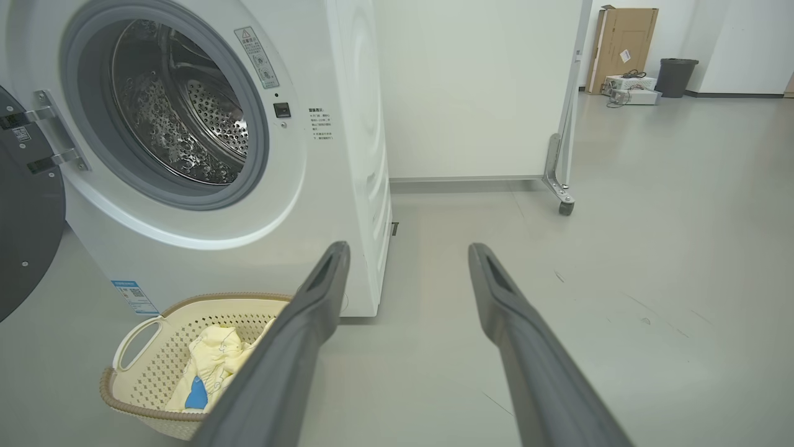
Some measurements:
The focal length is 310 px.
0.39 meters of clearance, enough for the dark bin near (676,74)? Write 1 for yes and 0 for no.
1
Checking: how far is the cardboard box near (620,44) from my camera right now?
244.1 centimeters.
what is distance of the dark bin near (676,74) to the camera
229.2 centimeters.
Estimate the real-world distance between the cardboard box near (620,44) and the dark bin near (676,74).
49.3 centimeters.
